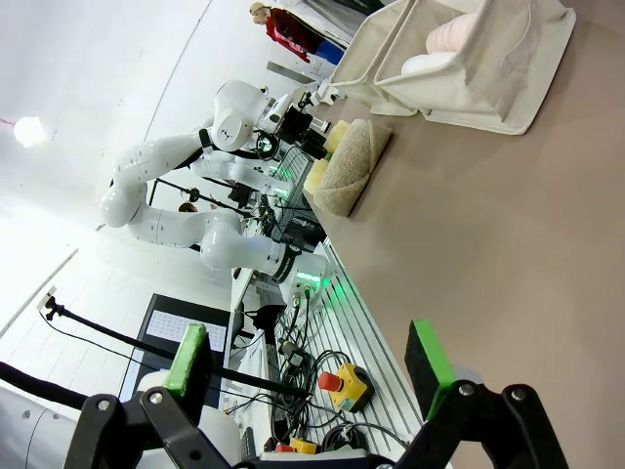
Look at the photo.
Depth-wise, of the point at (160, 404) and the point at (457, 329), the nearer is the point at (160, 404).
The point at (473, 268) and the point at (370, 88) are 42.4 cm apart.
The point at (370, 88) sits 63.9 cm from the camera.
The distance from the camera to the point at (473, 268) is 37.6 cm.
